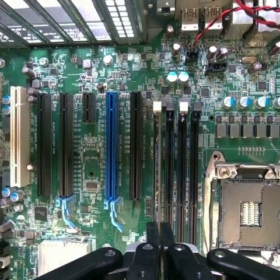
Q: depth of the empty silver processor socket at (250, 213)
Measure in cm.
A: I'd say 18.9 cm.
Q: Does the point at (218, 218) or the point at (64, 10) sit farther from the camera?
A: Farther: the point at (218, 218)
Q: How far is the point at (226, 199) from me, looking through this camera, in cm?
A: It's roughly 19.0 cm from the lens.
Q: I'd like to know the distance between the empty silver processor socket at (250, 213) and the point at (201, 70). Measure in cm.
A: They're about 12.6 cm apart.
Q: Please determine how far apart the point at (226, 199) and the point at (127, 227) are. Measure in cm.
A: approx 8.8 cm
Q: Find which of the point at (269, 32) and the point at (201, 70) lies farther from the camera.
A: The farther one is the point at (201, 70).
Q: Say the depth of the point at (127, 227). Measure in cm.
A: Looks like 20.0 cm.
Q: What is the distance between the camera and the point at (87, 17), in cm?
A: The depth is 16.0 cm.
